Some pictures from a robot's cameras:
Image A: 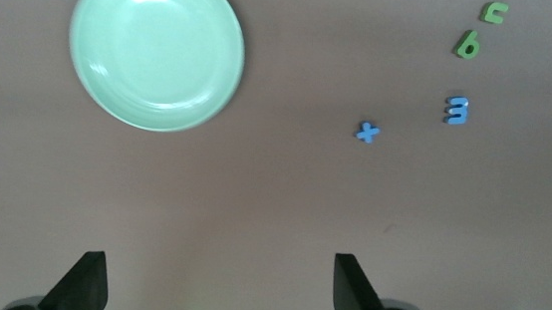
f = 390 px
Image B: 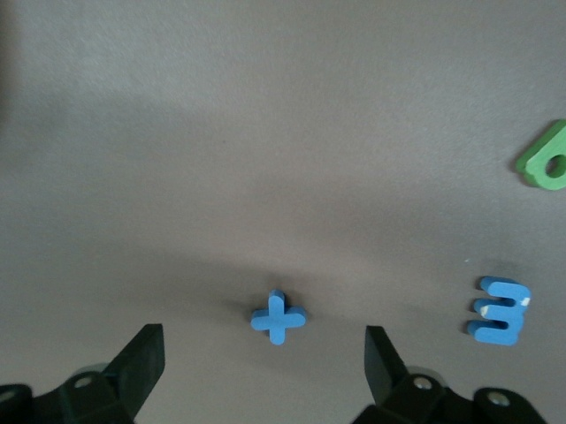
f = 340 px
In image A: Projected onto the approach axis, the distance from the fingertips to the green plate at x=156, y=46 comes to 32.0 cm.
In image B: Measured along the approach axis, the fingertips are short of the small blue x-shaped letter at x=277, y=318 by 2.4 cm.
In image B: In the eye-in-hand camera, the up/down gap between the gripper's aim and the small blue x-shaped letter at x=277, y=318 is 0.4 cm up.
